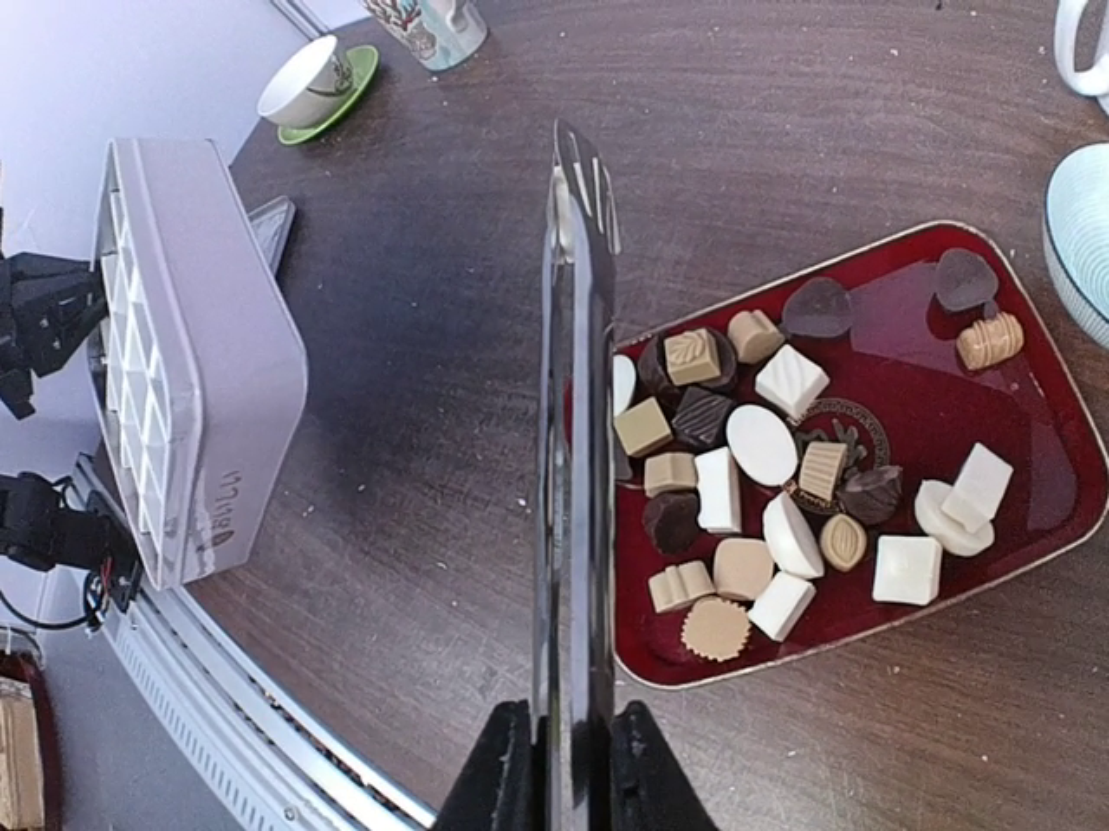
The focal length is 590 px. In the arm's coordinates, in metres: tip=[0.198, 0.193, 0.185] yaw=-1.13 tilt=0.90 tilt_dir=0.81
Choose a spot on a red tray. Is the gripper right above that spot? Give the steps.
Red tray: pixel (914, 407)
Where the gripper would land: (572, 725)
Offset right in the image ~ 0.098 m
Offset up in the image ~ 0.106 m
Image right, in the arm's axes = (cos(yaw), sin(yaw)) = (cos(-1.13), sin(-1.13)) = (0.427, -0.904)
Image up, in the arm's axes = (-sin(yaw), cos(yaw)) = (0.904, 0.427)
Move = offset right * image right + offset up * image up = 0.098 * (0.427, -0.904) + 0.106 * (0.904, 0.427) = (0.138, -0.043) m
Goal = tip + move = (0.198, 0.193) + (0.138, -0.043) = (0.336, 0.150) m
Length of the move = sqrt(0.138**2 + (-0.043)**2) = 0.145 m
Lined up (within 0.02 m)? 0.145 >= 0.02, so no
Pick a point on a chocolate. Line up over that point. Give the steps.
Chocolate: pixel (869, 494)
Where the gripper would land: (572, 725)
Offset right in the image ~ 0.067 m
Offset up in the image ~ 0.067 m
Image right, in the arm's axes = (cos(yaw), sin(yaw)) = (cos(-1.13), sin(-1.13)) = (0.427, -0.904)
Image up, in the arm's axes = (-sin(yaw), cos(yaw)) = (0.904, 0.427)
Move = offset right * image right + offset up * image up = 0.067 * (0.427, -0.904) + 0.067 * (0.904, 0.427) = (0.089, -0.032) m
Goal = tip + move = (0.198, 0.193) + (0.089, -0.032) = (0.287, 0.161) m
Length of the move = sqrt(0.089**2 + (-0.032)**2) = 0.095 m
Lined up already (within 0.02 m)? 0.095 >= 0.02, so no
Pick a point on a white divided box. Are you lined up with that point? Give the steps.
White divided box: pixel (198, 362)
Where the gripper would land: (572, 725)
Offset right in the image ~ -0.132 m
Offset up in the image ~ 0.099 m
Image right, in the arm's axes = (cos(yaw), sin(yaw)) = (cos(-1.13), sin(-1.13)) = (0.427, -0.904)
Image up, in the arm's axes = (-sin(yaw), cos(yaw)) = (0.904, 0.427)
Move = offset right * image right + offset up * image up = -0.132 * (0.427, -0.904) + 0.099 * (0.904, 0.427) = (0.033, 0.162) m
Goal = tip + move = (0.198, 0.193) + (0.033, 0.162) = (0.231, 0.355) m
Length of the move = sqrt(0.033**2 + 0.162**2) = 0.165 m
Lined up (within 0.02 m)? 0.165 >= 0.02, so no
